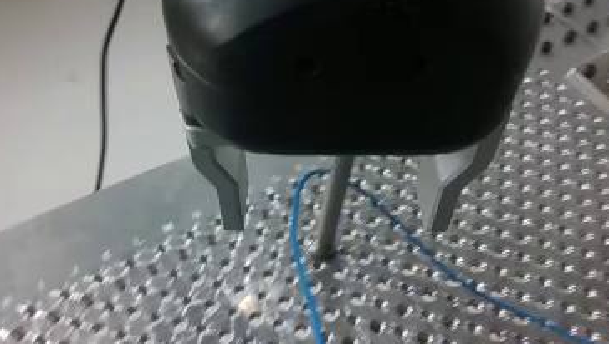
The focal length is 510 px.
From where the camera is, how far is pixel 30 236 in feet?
1.050

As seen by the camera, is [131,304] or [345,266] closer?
[131,304]

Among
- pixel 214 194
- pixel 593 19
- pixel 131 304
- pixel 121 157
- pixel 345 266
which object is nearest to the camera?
pixel 131 304

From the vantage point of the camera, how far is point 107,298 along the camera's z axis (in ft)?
0.986

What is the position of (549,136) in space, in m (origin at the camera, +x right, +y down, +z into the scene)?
(0.189, -0.028, 0.397)

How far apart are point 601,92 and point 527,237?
162mm

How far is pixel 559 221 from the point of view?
1.156 ft

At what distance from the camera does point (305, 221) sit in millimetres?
340

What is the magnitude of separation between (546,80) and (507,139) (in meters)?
0.080

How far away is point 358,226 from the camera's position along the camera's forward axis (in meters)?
0.340

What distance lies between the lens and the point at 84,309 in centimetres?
29.5

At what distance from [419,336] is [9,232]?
263 mm

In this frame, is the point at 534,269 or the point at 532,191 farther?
the point at 532,191

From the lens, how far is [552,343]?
0.993 feet

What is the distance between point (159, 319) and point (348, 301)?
0.113 metres

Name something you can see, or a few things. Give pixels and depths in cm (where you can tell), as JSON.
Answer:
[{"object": "upright post", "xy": [328, 207], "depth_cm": 28.5}, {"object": "cable", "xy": [298, 258]}]

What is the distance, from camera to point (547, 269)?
0.330 metres

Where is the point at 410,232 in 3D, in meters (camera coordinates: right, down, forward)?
(0.071, 0.041, 0.341)
